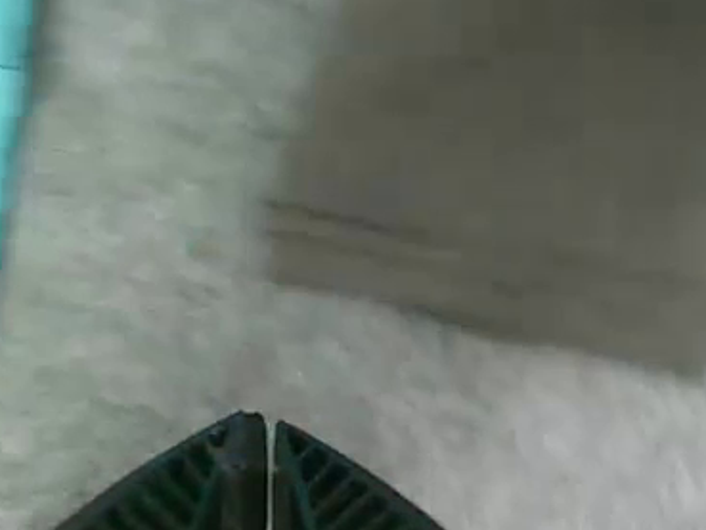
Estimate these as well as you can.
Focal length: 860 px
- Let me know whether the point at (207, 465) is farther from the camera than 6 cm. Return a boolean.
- true
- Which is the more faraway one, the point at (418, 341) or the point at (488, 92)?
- the point at (418, 341)
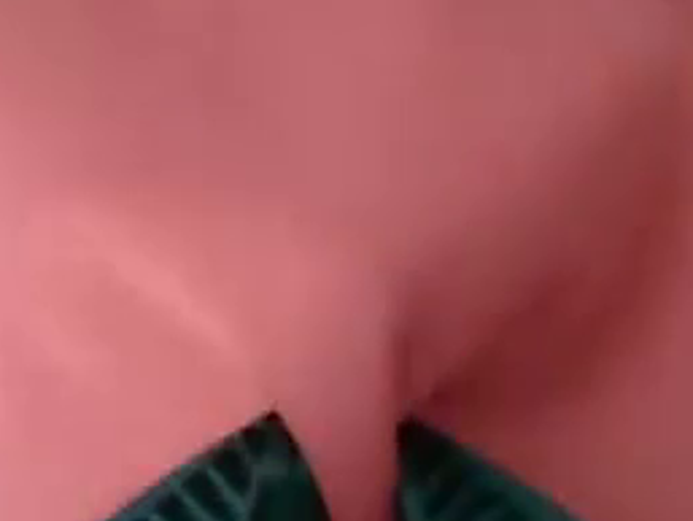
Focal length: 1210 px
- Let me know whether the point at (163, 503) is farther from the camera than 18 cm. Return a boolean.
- false
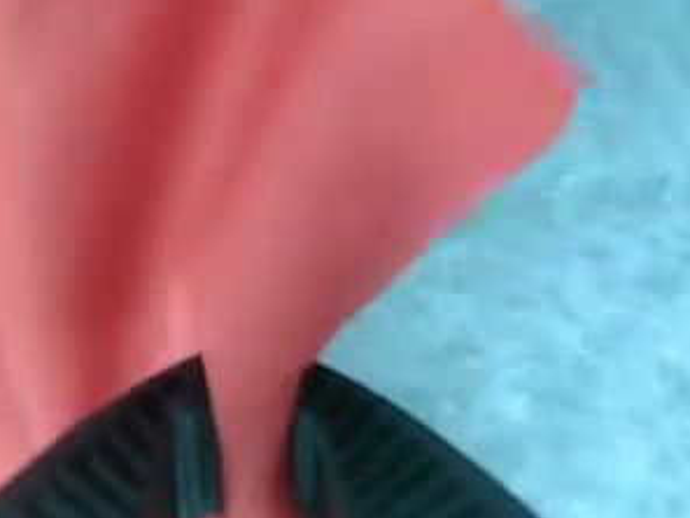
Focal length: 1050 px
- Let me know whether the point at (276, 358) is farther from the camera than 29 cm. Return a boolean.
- false
